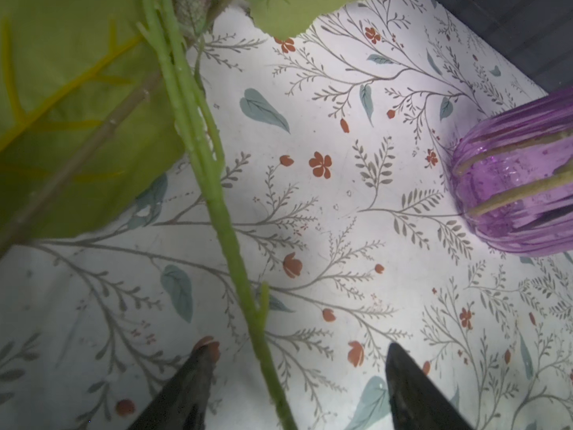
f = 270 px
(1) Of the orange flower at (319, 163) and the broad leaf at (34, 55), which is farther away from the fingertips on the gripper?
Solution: the broad leaf
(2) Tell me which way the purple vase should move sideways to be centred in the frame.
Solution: left
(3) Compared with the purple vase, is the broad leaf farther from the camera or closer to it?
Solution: closer
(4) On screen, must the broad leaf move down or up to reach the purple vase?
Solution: down
